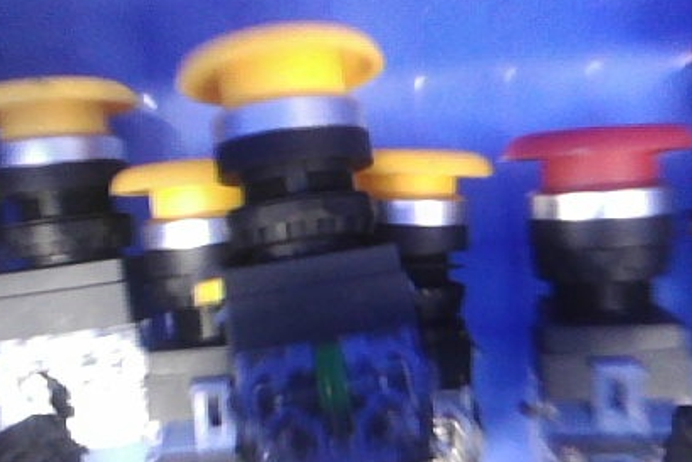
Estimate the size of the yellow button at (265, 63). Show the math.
True size ~ 3.6 cm
Edges: (180, 74), (380, 50)
Size in the image = sqrt((380 - 180)**2 + (74 - 50)**2) = 201 px
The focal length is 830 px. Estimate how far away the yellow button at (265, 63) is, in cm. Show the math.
Distance = focal length * true size / size in the image = 830 * 3.6 / 201 = 14.9 cm
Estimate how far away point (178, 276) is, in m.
0.17
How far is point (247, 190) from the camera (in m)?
0.15
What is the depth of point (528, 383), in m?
0.18
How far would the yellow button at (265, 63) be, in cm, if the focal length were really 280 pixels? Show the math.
Distance = focal length * true size / size in the image = 280 * 3.6 / 201 = 5.0 cm
